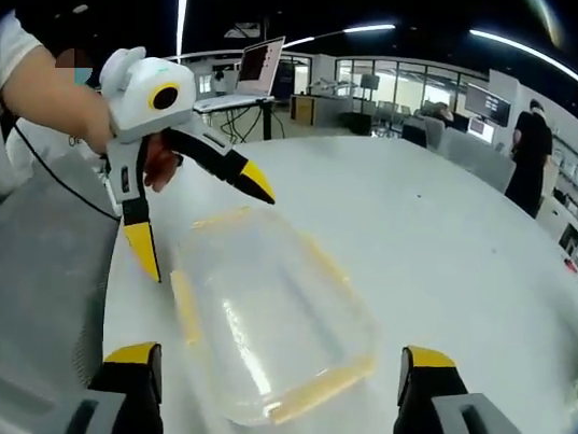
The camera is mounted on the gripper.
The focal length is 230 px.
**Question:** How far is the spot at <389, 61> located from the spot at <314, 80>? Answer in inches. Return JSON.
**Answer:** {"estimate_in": 86.6}

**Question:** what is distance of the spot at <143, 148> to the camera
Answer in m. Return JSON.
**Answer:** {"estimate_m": 0.173}

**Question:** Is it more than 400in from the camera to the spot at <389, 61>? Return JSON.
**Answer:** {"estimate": false}

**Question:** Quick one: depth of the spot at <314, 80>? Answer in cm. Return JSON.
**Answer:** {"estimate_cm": 563.9}

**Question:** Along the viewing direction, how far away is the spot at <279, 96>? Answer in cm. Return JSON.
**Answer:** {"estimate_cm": 504.4}

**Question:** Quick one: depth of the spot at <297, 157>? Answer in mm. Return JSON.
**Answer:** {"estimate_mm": 594}

